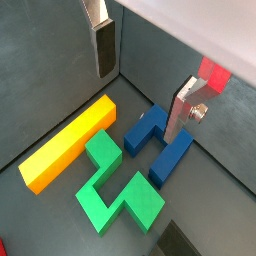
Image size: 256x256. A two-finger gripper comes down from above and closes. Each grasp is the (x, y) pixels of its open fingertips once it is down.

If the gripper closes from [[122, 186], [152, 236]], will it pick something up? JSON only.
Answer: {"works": true}

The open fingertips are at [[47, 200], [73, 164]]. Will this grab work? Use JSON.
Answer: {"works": false, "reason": "misses"}

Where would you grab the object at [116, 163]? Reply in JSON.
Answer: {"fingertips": [[83, 224], [106, 197]]}

